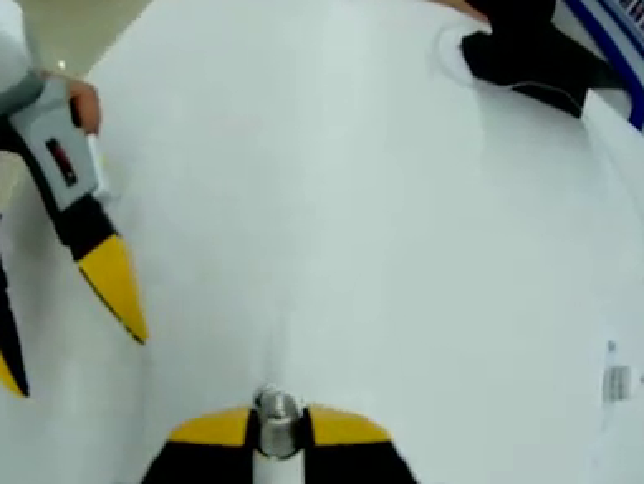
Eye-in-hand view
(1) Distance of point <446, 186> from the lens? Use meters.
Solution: Estimated at 0.283 meters.
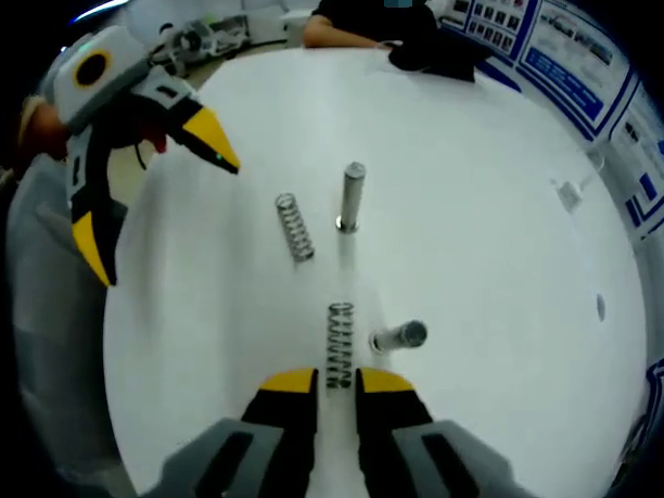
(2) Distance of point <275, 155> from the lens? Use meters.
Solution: Estimated at 0.203 meters.
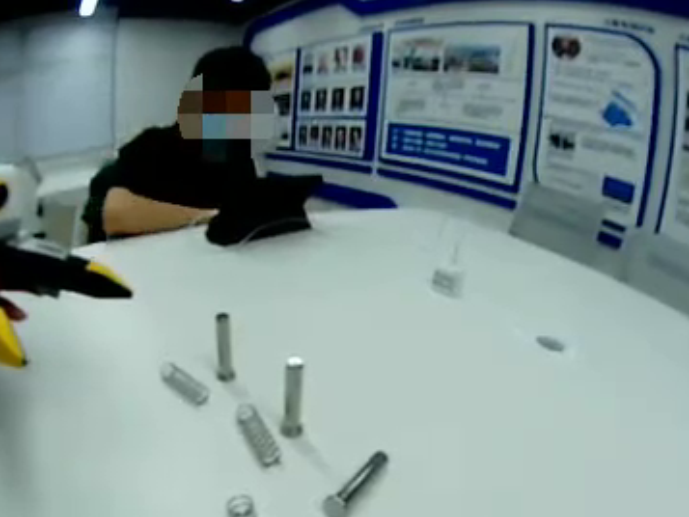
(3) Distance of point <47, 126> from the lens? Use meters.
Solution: Estimated at 3.193 meters.
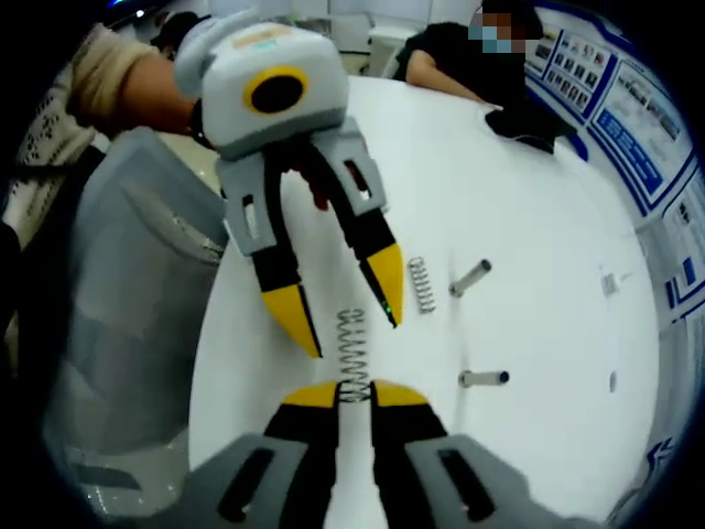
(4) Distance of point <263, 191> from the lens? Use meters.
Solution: Estimated at 0.115 meters.
